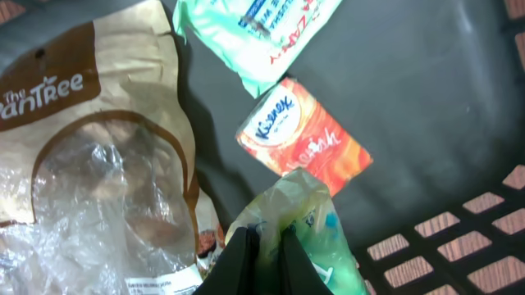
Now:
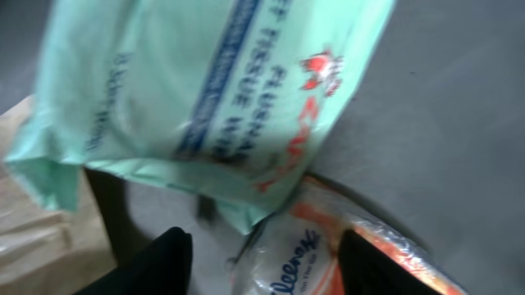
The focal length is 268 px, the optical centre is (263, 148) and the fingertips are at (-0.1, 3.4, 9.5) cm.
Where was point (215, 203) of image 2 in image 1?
[241, 79]
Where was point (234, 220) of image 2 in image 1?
[250, 90]
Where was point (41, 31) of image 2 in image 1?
out of view
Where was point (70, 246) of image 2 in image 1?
[161, 78]
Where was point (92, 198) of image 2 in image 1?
[176, 57]
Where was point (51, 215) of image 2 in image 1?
[156, 57]
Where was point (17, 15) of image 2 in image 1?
out of view
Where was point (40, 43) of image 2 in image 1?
out of view
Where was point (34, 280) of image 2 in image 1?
[142, 87]
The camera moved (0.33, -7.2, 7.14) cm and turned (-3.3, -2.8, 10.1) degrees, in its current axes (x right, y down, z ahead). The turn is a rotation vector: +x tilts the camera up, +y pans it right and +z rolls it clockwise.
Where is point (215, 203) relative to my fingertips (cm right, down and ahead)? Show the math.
Same point in image 1: (241, 79)
Lens distortion: small
Corrected for the turn = (241, 79) rotated by (3.3, 2.8, -10.1) degrees = (241, 67)
Shift in y = 67 - 203 = -136 px
Pixels from centre = 67 - 148 = -81 px
Depth = (focal length * move down - pixels from centre * move ahead) / shift = (268 * (-7.2) - (-81) * 7.14) / (-136) = (-1929.6 - (-578.34)) / (-136) = -1351.26 / (-136) = 9.9 cm
Right of the camera = (x - centre x) * depth / focal length = (215 - 263) * 9.9 / 268 = -1.8 cm
Down from the camera = (y - centre y) * depth / focal length = (203 - 148) * 9.9 / 268 = 2.0 cm
Offset = (right, down, depth) - fingertips = (-1.8, 2.0, 9.9) - (-0.1, 3.4, 9.5) = (-1.7, -1.4, 0.4) cm
Is that point where the fingertips would close? maybe
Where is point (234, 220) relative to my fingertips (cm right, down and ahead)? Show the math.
Same point in image 1: (250, 90)
Lens distortion: small
Corrected for the turn = (250, 90) rotated by (3.3, 2.8, -10.1) degrees = (251, 76)
Shift in y = 76 - 220 = -144 px
Pixels from centre = 76 - 148 = -72 px
Depth = (focal length * move down - pixels from centre * move ahead) / shift = (268 * (-7.2) - (-72) * 7.14) / (-144) = (-1929.6 - (-514.08)) / (-144) = -1415.52 / (-144) = 9.8 cm
Right of the camera = (x - centre x) * depth / focal length = (234 - 263) * 9.8 / 268 = -1.1 cm
Down from the camera = (y - centre y) * depth / focal length = (220 - 148) * 9.8 / 268 = 2.6 cm
Offset = (right, down, depth) - fingertips = (-1.1, 2.6, 9.8) - (-0.1, 3.4, 9.5) = (-1.0, -0.8, 0.3) cm
Is that point where the fingertips would close? maybe
